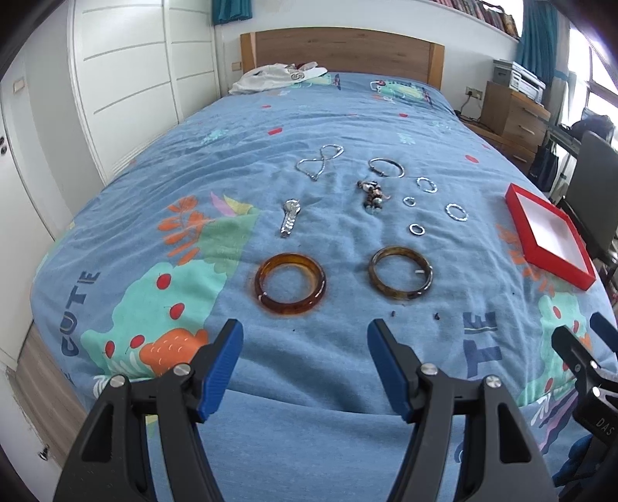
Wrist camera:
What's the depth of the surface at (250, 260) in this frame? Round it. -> 0.27m
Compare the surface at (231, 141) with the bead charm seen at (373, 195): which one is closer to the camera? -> the bead charm seen at (373, 195)
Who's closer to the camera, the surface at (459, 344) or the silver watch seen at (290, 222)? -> the surface at (459, 344)
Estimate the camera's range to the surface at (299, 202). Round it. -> 0.34m
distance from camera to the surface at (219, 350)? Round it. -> 0.09m
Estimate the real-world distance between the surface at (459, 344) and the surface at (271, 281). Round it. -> 0.21m
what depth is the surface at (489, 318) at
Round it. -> 0.21m
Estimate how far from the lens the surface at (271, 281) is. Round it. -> 0.26m
